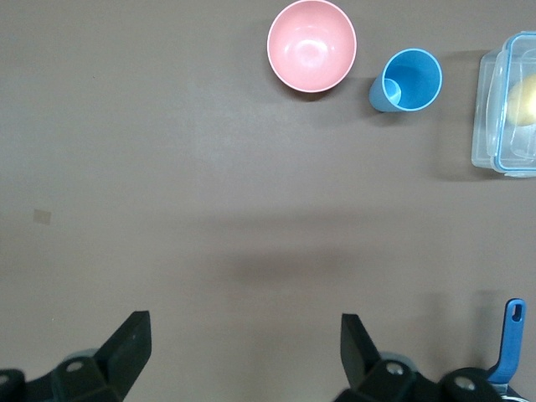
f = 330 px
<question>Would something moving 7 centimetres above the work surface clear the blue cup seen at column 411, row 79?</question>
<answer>no</answer>
